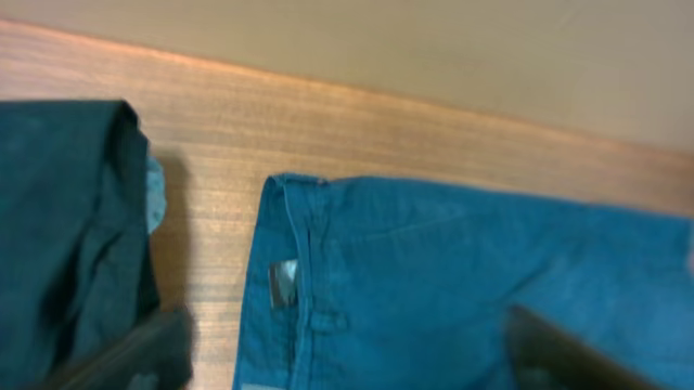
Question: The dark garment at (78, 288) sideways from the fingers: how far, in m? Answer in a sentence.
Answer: The lateral move that lines the hand up with the dark garment at (78, 288) is 0.156 metres to the left.

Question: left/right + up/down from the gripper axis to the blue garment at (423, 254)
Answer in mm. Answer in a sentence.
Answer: The gripper should go 70 millimetres to the right and 118 millimetres down.

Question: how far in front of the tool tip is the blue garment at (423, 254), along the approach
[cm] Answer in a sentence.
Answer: Counting only the direction the gripper points, the blue garment at (423, 254) is ahead of the jaw tips by 19.5 centimetres.

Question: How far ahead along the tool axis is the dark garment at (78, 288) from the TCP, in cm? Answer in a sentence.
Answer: The approach depth from the fingertips to the dark garment at (78, 288) is about 8.7 centimetres.

